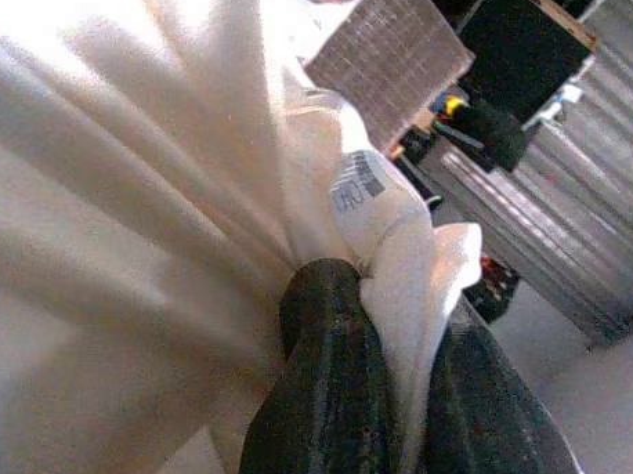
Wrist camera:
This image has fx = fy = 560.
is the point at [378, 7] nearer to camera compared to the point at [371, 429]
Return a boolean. False
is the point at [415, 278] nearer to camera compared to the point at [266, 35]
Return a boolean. True
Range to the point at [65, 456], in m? 0.074 metres.
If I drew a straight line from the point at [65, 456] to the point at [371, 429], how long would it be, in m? 0.043 metres.
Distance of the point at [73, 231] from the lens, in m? 0.083 metres.
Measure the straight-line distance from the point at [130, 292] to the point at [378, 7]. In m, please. 0.849 metres.
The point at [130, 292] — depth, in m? 0.088 metres.
